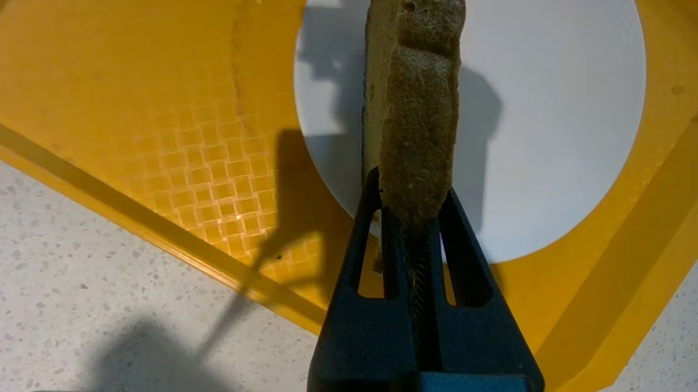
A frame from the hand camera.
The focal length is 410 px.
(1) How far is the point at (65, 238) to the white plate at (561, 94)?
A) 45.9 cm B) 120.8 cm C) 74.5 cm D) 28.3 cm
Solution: D
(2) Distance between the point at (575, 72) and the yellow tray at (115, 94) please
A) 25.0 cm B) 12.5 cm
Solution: A
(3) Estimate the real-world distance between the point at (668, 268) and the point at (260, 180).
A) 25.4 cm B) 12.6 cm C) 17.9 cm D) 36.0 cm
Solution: A
